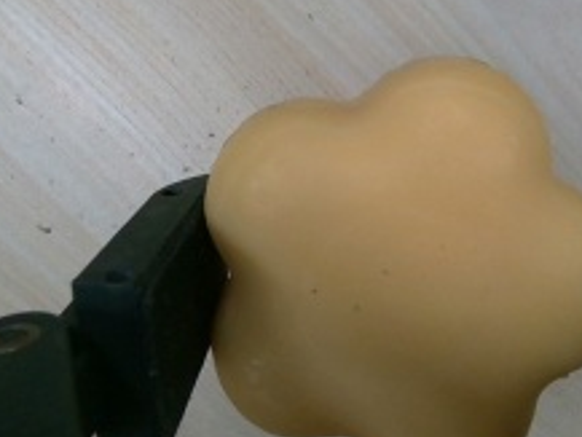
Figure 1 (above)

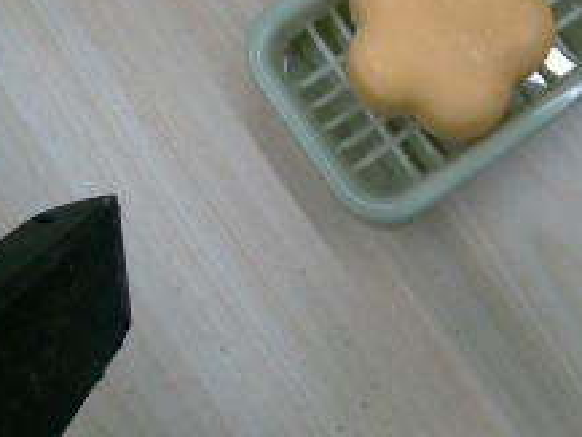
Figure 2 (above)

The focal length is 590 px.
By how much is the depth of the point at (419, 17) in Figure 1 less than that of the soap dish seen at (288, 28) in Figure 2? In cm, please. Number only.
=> 4.1
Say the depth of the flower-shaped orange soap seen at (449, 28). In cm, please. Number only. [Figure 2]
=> 16.1
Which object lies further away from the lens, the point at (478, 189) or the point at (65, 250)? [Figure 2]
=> point at (478, 189)
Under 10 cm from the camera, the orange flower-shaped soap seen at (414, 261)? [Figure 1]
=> Yep
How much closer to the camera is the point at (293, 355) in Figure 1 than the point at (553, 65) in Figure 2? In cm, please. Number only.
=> 11.5
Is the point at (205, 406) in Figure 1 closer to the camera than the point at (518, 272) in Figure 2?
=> Yep
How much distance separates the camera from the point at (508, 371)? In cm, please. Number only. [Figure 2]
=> 20.9
